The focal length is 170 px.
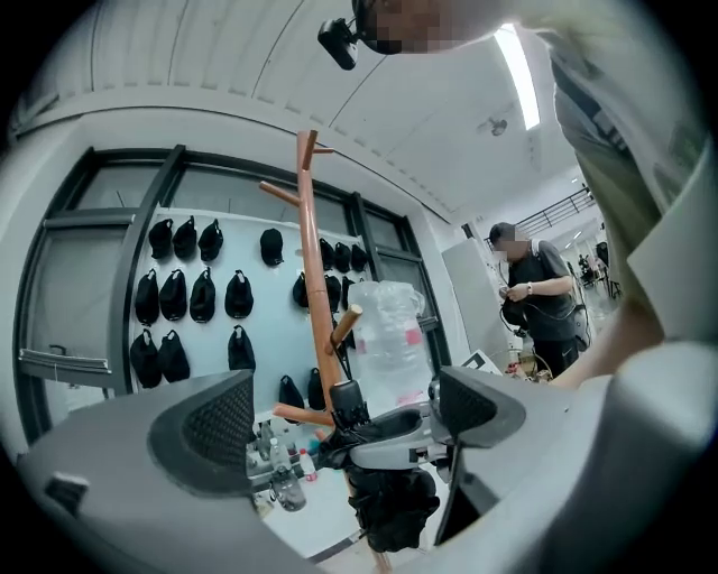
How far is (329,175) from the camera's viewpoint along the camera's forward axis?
1444 millimetres

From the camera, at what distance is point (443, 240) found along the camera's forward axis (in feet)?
7.385

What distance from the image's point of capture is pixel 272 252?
0.981 m

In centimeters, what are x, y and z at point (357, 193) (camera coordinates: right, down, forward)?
(0.9, -103.7, 172.1)

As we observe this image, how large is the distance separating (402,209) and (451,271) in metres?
1.063

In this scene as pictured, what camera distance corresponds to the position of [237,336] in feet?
2.430

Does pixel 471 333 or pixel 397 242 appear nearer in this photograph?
pixel 471 333

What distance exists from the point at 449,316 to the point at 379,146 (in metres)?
2.063

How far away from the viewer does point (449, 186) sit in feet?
7.130

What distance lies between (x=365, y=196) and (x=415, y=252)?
3.241ft

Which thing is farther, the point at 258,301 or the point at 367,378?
the point at 258,301

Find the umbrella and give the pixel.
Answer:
[387, 506]

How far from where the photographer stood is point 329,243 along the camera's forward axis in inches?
53.45

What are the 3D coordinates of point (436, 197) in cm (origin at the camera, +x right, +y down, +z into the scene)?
(130.3, -145.3, 240.3)

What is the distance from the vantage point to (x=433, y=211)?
2.422 m

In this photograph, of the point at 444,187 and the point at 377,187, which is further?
the point at 444,187

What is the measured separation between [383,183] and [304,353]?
1797mm

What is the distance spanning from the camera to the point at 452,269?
1821mm
